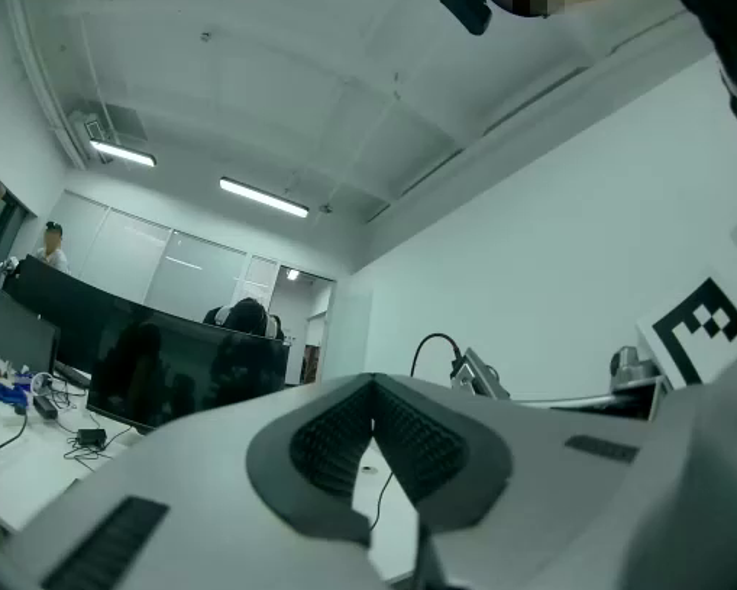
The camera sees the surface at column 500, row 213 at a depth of 1.37 m.
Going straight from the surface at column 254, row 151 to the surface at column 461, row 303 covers 3.19 m.
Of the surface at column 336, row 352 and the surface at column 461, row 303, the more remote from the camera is the surface at column 336, row 352.
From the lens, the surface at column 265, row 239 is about 2.93 m away.
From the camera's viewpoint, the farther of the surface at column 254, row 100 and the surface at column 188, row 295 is the surface at column 188, row 295.
